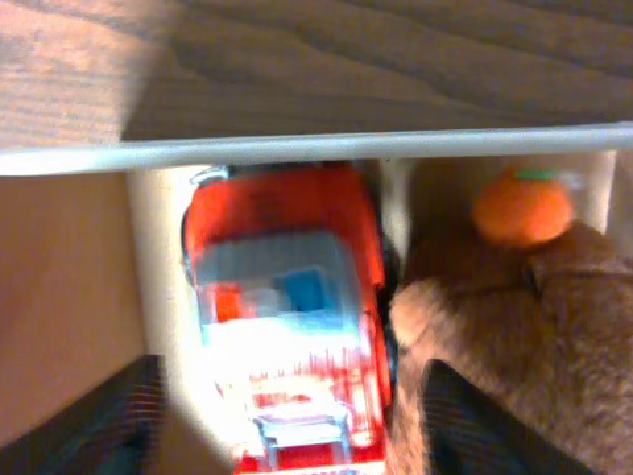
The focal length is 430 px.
Input: Estimate the sideways and vertical offset of the plush @ x=542, y=312 from the gripper's line of sight. Use mm. Tell me briefly.
Output: Before approaching the plush @ x=542, y=312, the arm must first move 66 mm right and 8 mm up.
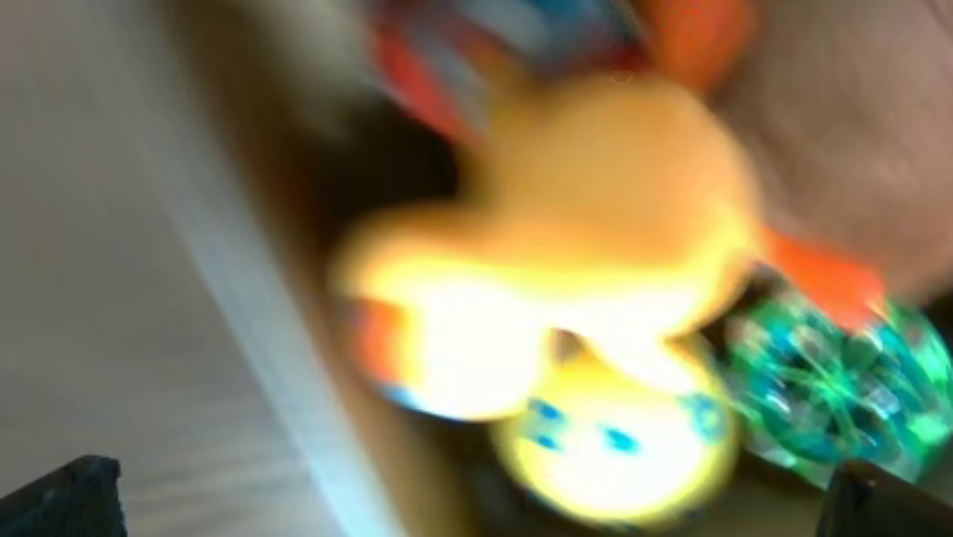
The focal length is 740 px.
Input: Estimate the sideways and vertical offset of the plush @ x=897, y=108 from the gripper's line of sight. Use mm. Tell me briefly.
Output: Before approaching the plush @ x=897, y=108, the arm must first move 103 mm right and 24 mm up.
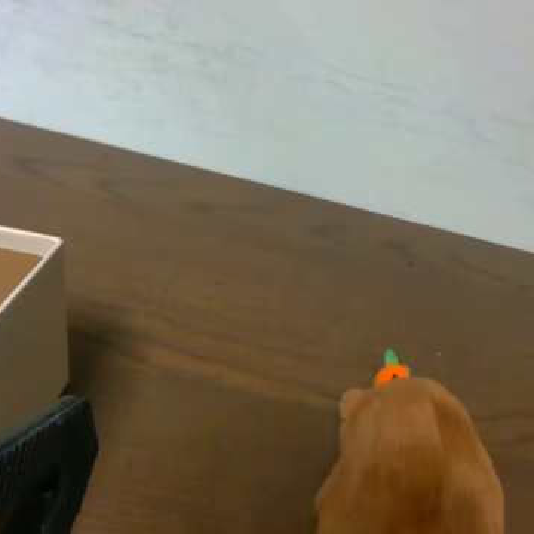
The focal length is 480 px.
Input: Estimate the sideways and vertical offset of the plush from the gripper's line of sight. Use mm. Tell me briefly.
Output: Before approaching the plush, the arm must first move 37 mm right and 83 mm down.
